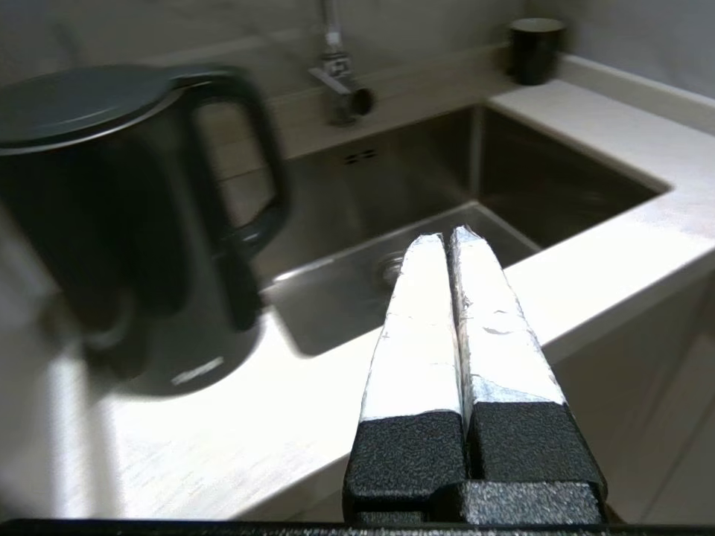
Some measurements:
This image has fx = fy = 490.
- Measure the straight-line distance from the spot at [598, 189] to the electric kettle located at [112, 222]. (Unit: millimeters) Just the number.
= 613
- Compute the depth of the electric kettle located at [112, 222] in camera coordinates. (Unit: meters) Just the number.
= 0.310
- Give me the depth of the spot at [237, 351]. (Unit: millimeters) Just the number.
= 415
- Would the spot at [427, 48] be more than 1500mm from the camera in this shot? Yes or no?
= no
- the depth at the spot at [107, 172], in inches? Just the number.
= 11.5
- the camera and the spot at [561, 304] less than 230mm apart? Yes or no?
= no
